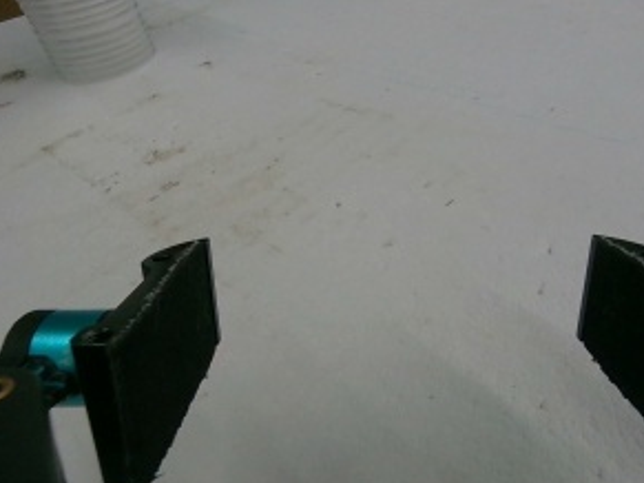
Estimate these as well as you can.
### Along the viewing direction, how far away is point <310, 125>? Answer in inches. Answer in JSON.
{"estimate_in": 9.8}

### How much distance separates the camera from point <251, 78>? Answer in inches. Answer in JSON.
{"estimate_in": 11.9}

### Say which is nearer to the lens: point <293, 118> or point <180, 335>. Answer in JSON.
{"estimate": "point <180, 335>"}

### Along the viewing direction, how far away is point <565, 311>? Answer in inches. Answer in JSON.
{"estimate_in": 5.6}

### Distance of point <348, 14> from the lens? Answer in inches. Answer in JSON.
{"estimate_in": 14.5}

### Could you estimate how far point <282, 165> is from the camera? Answer in inches. Answer in JSON.
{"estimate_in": 8.9}

